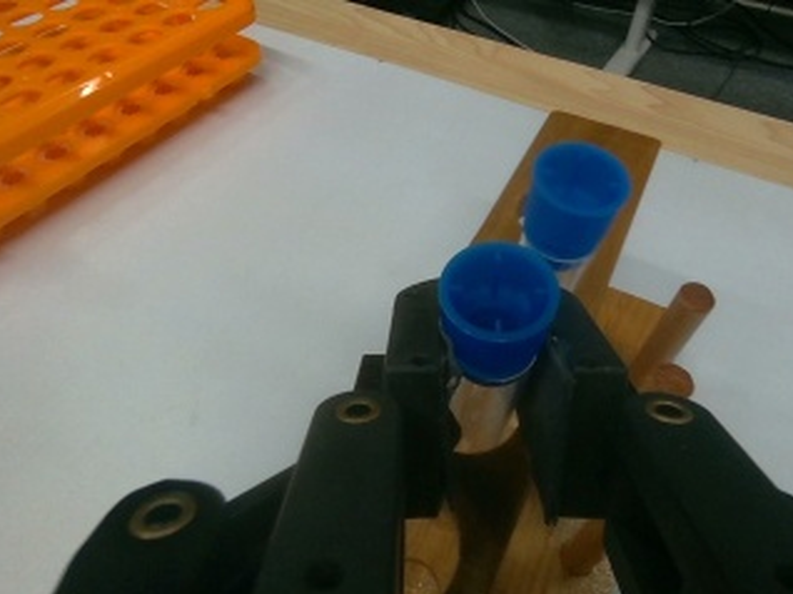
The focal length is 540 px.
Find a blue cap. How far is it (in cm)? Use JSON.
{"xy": [507, 280], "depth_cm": 8.1}
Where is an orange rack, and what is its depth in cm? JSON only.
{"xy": [46, 81], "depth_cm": 24.8}
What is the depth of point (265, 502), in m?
0.066
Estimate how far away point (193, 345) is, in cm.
21.8
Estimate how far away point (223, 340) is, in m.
0.219
